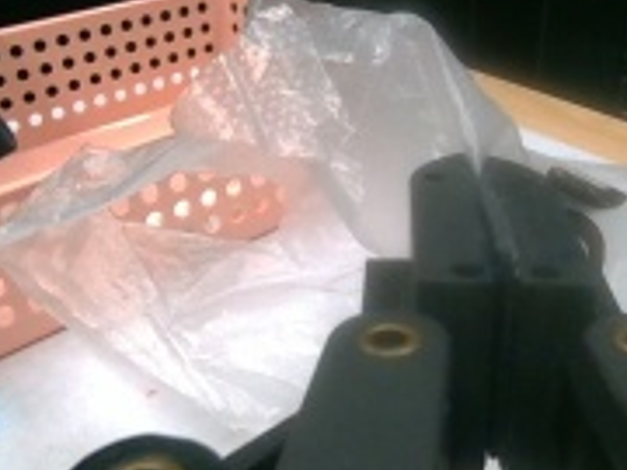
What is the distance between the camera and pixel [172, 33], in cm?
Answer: approx. 56.2 centimetres
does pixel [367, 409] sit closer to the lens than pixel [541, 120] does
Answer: yes
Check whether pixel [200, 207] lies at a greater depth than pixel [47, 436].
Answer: yes
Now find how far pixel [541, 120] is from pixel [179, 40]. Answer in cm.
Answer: approx. 27.6 centimetres
